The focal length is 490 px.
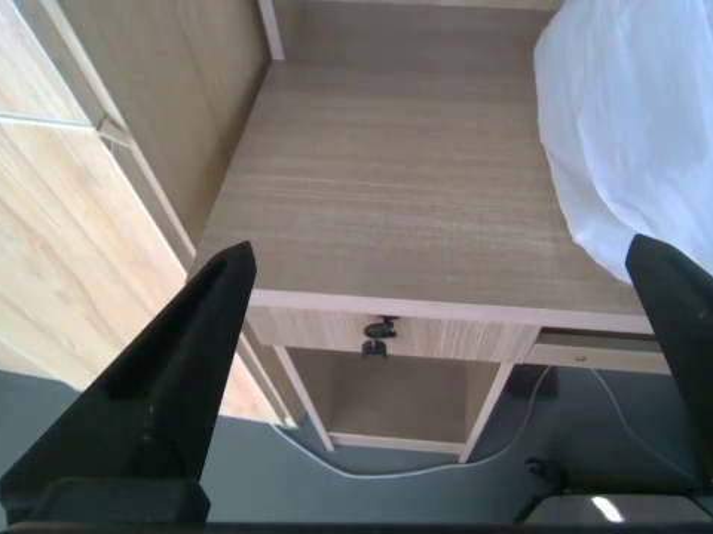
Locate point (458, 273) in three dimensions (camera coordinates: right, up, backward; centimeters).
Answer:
(8.6, -0.6, -41.1)

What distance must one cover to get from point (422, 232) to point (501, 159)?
0.13 m

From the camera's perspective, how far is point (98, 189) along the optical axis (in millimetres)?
437

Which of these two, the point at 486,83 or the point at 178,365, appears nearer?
the point at 178,365

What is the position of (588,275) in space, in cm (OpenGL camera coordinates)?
(19.8, -0.7, -40.4)

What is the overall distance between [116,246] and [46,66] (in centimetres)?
21.1

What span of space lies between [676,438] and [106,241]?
109.6 cm

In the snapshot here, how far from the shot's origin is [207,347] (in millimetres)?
101

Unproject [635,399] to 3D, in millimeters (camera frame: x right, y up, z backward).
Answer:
(605, -289, -1019)

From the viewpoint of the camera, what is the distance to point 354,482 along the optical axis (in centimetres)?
97.9

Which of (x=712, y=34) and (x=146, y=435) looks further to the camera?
(x=712, y=34)

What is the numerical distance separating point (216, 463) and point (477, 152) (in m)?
0.86

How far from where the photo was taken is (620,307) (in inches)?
15.17

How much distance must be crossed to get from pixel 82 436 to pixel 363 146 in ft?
1.51

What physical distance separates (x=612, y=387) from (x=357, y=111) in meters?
0.87

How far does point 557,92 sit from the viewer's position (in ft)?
1.48

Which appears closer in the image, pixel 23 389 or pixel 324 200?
pixel 324 200

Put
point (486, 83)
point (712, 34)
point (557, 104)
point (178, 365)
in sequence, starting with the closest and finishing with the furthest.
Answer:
1. point (178, 365)
2. point (712, 34)
3. point (557, 104)
4. point (486, 83)

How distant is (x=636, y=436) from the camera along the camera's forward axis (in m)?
0.98

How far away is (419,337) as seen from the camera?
48.1 centimetres

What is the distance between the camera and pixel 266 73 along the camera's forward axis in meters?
0.59

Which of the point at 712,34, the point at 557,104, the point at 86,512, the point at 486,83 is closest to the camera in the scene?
the point at 86,512

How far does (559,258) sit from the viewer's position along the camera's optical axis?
416mm
